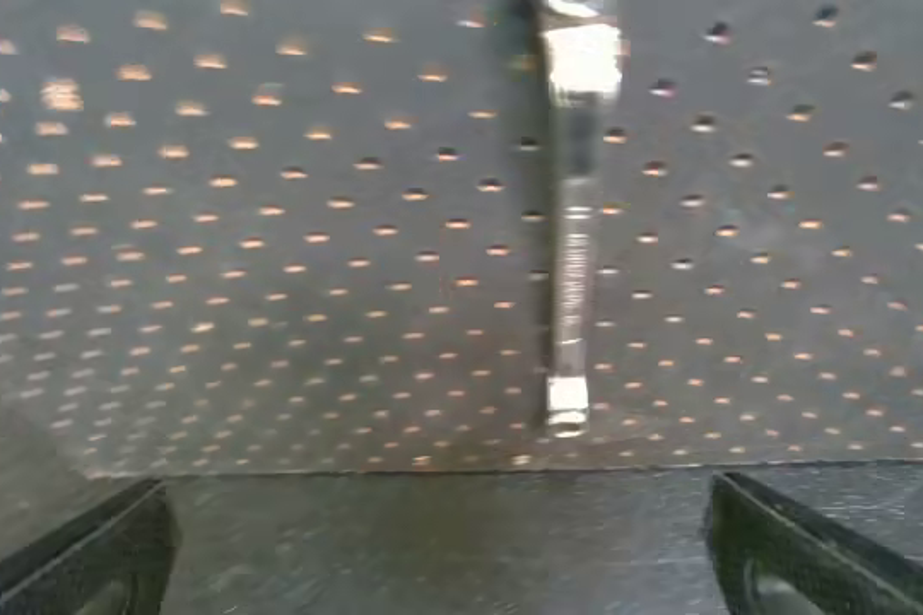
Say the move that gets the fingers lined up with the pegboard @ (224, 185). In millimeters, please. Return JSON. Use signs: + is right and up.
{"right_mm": -78, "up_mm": 28}
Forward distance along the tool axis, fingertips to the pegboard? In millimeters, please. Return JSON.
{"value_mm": 114}
